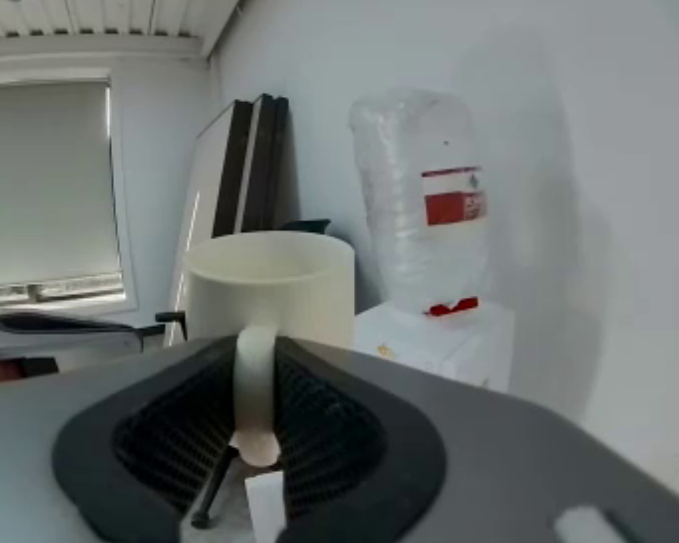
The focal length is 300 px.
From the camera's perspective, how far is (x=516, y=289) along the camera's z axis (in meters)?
0.843

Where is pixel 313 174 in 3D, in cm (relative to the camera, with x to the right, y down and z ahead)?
(-12.0, -48.8, 146.8)

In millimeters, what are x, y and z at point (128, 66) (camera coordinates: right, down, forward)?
(-1823, -1773, 1813)

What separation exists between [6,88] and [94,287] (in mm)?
2087

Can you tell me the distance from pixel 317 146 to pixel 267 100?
0.408m

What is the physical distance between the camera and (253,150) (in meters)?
1.411

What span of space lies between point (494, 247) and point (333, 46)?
3.525 ft

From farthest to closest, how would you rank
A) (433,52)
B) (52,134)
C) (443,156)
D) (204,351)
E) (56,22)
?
(52,134) > (56,22) > (433,52) > (443,156) > (204,351)

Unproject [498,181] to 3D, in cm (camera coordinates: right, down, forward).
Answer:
(45.3, -22.7, 80.7)

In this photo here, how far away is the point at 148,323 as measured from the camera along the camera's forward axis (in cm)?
231.9

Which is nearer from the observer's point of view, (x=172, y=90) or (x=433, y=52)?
(x=433, y=52)

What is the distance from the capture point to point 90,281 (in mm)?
2154

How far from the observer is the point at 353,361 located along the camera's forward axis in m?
0.097

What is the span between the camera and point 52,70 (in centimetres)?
142.4

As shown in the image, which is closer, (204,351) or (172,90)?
(204,351)

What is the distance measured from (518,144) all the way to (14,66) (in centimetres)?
342.5

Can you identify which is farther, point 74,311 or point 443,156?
point 74,311

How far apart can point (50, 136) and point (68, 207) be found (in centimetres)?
69.5

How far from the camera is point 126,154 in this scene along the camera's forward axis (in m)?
1.979

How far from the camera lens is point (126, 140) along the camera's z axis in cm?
195.4

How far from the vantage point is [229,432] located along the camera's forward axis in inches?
4.06

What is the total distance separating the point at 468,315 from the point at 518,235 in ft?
1.119

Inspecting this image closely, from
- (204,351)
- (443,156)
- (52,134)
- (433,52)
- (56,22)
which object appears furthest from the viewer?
(52,134)
